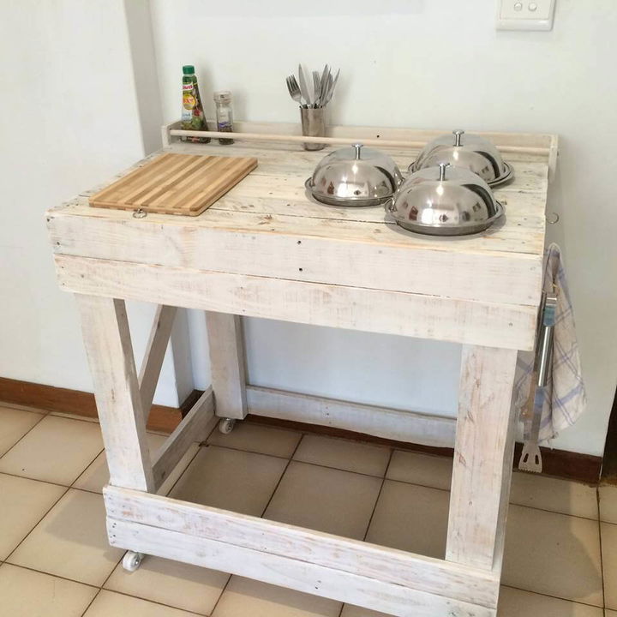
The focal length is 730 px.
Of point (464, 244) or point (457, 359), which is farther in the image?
point (457, 359)

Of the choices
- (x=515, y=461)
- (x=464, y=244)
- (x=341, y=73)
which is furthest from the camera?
(x=515, y=461)

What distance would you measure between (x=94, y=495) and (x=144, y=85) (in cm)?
109

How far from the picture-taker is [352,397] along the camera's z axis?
211cm

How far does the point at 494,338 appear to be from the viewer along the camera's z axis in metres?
1.22

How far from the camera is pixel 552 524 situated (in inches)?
73.1

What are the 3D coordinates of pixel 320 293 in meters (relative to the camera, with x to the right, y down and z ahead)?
(0.02, -0.03, 1.29)

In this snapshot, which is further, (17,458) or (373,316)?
(17,458)

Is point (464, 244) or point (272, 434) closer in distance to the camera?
point (464, 244)

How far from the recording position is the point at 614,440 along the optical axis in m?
2.18

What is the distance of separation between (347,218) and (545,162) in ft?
1.73

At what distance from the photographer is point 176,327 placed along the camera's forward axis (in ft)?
6.98

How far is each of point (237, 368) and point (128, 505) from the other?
541 mm

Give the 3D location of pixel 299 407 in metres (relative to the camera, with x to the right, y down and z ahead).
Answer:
(-0.03, 0.28, 2.11)

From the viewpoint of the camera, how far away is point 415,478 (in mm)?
2021

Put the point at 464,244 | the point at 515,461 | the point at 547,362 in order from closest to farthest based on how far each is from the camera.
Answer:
the point at 464,244
the point at 547,362
the point at 515,461

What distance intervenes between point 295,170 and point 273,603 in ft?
3.19

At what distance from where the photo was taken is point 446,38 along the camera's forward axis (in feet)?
5.37

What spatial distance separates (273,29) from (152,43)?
325 mm

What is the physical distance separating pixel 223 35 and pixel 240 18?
0.06m

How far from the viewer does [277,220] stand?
4.35ft

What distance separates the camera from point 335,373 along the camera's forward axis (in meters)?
2.10

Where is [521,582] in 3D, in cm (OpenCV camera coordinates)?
(49, 63, 170)
